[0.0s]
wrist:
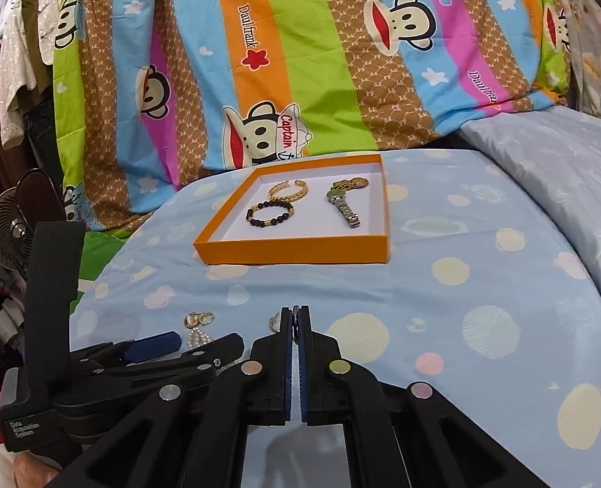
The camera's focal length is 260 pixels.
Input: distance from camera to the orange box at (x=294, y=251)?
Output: 24.9 centimeters
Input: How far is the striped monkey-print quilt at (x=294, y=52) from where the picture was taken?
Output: 52.1 centimeters
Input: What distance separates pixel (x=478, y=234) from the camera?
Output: 22.7 centimeters
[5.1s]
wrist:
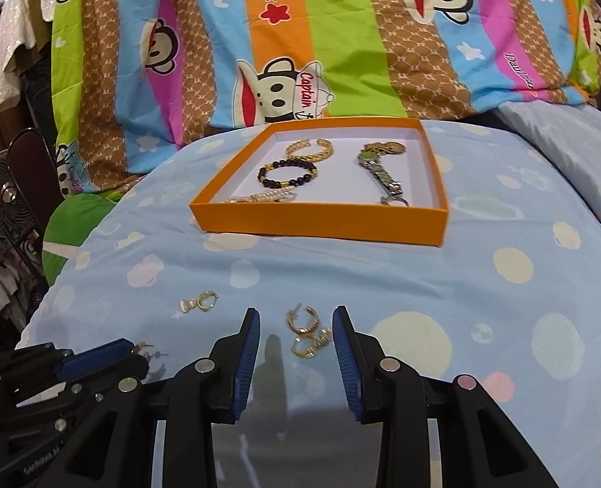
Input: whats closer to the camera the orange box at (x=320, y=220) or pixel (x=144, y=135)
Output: the orange box at (x=320, y=220)
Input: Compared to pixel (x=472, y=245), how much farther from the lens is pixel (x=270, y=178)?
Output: 12.4 centimeters
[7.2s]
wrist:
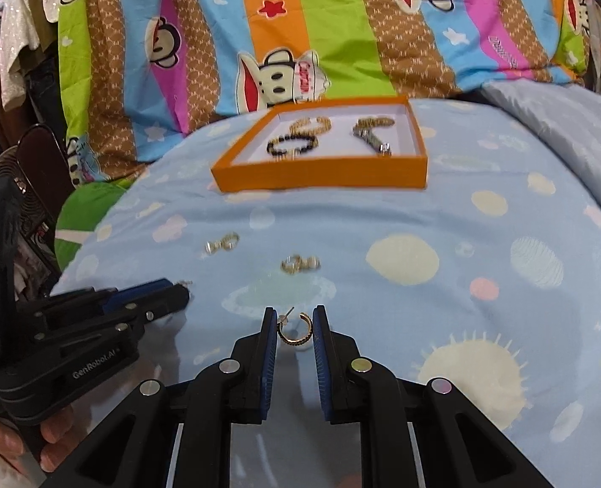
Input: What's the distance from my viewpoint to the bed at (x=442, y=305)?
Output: 13.0 centimeters
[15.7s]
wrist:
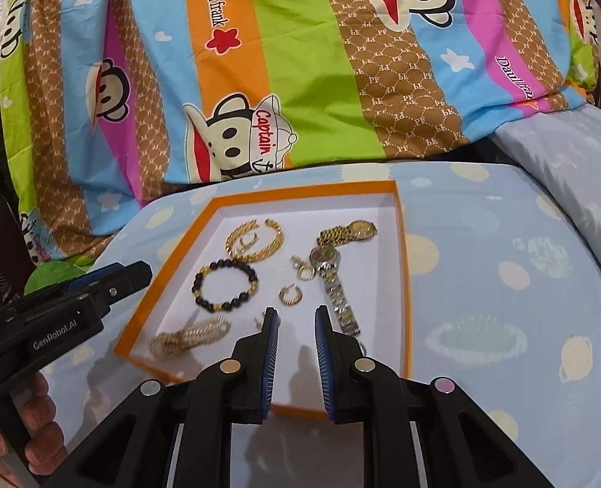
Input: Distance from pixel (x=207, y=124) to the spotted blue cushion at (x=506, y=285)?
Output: 47.7 centimeters
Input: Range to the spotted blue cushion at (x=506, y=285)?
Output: 15.1 centimeters
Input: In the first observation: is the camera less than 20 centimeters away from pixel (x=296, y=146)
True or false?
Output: false
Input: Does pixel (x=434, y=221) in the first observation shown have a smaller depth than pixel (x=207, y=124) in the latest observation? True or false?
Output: true
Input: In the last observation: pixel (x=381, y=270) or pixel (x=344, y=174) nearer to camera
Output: pixel (x=381, y=270)
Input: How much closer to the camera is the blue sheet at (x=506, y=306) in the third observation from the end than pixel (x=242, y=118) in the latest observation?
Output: 30.0 centimeters
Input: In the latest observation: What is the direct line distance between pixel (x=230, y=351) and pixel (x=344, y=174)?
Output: 24.2 centimeters
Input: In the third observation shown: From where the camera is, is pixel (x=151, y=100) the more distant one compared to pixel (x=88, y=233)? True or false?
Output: true
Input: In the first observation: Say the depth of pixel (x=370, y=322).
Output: 18.7 centimeters
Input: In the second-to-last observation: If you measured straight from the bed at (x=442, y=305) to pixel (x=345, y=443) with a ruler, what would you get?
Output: 9.0 centimeters
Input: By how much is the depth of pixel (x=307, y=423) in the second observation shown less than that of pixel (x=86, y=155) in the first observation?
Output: 38.9 centimeters
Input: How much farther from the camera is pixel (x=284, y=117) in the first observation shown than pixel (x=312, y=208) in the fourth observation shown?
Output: 28.6 centimeters
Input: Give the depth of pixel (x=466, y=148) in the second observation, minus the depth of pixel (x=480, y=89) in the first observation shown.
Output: -16.9 centimeters
